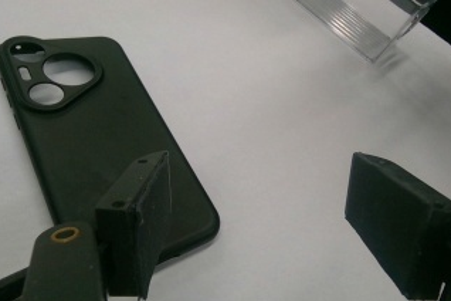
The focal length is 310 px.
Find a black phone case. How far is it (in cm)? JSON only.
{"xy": [90, 132], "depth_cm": 17.4}
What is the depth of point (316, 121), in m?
0.268
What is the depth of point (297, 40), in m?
0.331
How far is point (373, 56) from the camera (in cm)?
37.1
